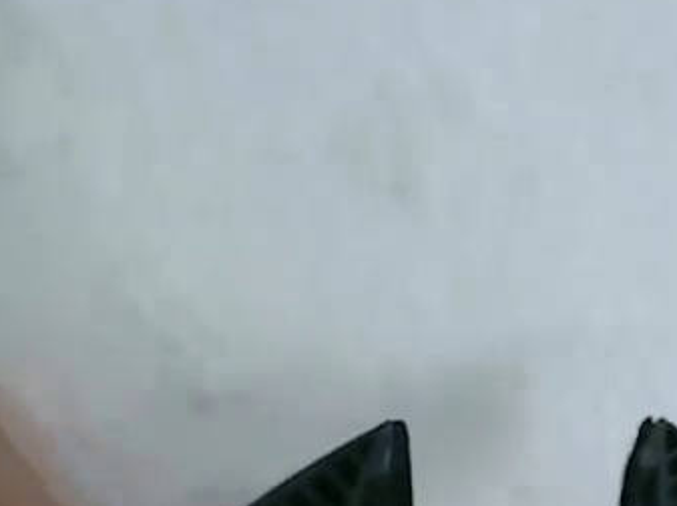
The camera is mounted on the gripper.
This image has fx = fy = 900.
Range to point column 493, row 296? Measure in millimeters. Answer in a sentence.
The camera sees point column 493, row 296 at a depth of 149 mm.
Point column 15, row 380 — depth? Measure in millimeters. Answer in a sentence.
The distance between the lens and point column 15, row 380 is 157 mm.
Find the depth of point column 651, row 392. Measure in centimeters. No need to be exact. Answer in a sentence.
Along the camera's viewing axis, point column 651, row 392 is 15 cm out.
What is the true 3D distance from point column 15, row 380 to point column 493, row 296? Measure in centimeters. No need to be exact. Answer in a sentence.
Measured point to point, point column 15, row 380 and point column 493, row 296 are 8 cm apart.
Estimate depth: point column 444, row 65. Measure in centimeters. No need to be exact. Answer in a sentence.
In camera coordinates, point column 444, row 65 has a depth of 15 cm.
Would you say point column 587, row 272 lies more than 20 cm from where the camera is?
No
